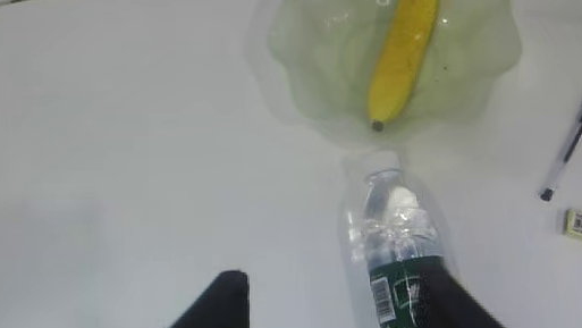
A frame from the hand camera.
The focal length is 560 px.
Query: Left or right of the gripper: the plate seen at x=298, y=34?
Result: Left, no doubt.
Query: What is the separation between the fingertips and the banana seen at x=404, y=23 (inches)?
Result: Approximately 16.9in.
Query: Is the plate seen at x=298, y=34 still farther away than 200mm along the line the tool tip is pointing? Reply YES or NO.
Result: YES
